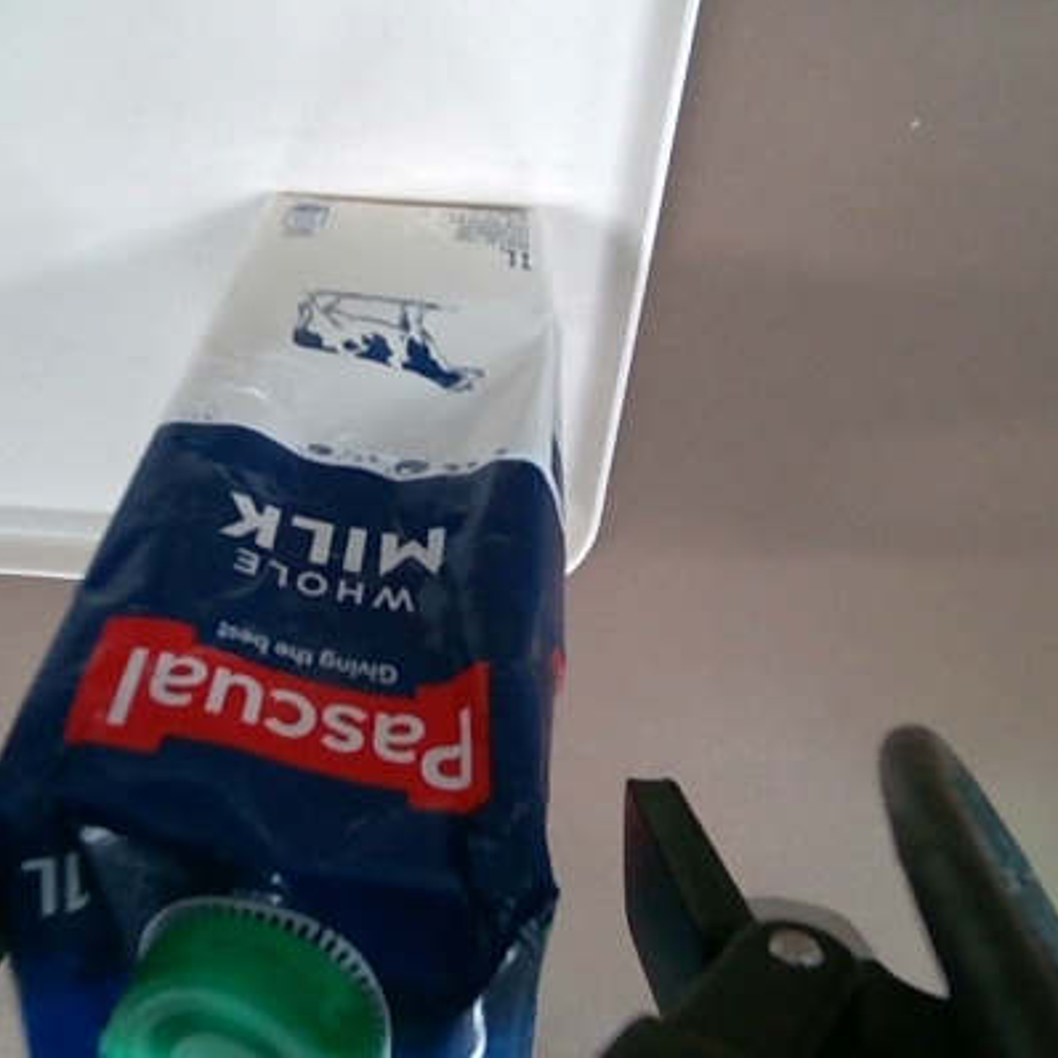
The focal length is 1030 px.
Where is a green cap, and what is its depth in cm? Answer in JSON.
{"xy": [237, 979], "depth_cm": 10.8}
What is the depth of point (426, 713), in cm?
13.1
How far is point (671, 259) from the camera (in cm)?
28.4
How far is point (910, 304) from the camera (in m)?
0.29
